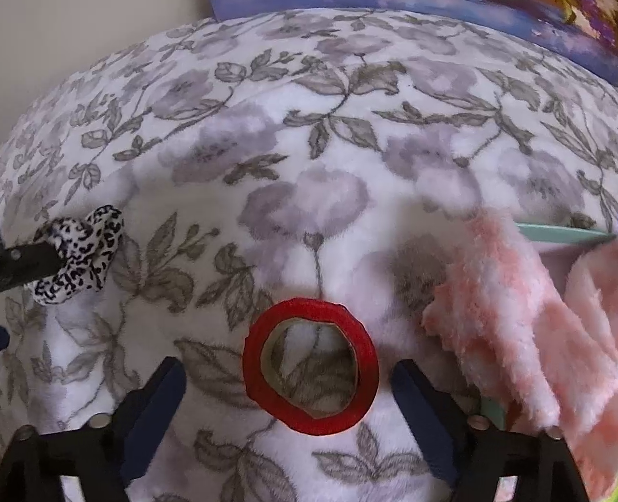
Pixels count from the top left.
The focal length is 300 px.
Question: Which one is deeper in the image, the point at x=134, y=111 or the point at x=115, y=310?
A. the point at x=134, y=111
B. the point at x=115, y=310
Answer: A

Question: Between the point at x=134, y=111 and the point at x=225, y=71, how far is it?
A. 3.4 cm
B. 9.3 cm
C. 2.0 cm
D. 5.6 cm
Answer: B

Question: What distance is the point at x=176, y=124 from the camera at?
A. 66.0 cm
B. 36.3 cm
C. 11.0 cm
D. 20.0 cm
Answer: D

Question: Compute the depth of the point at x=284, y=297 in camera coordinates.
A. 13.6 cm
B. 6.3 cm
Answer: A

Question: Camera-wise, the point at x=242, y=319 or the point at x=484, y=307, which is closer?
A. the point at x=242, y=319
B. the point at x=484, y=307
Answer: B

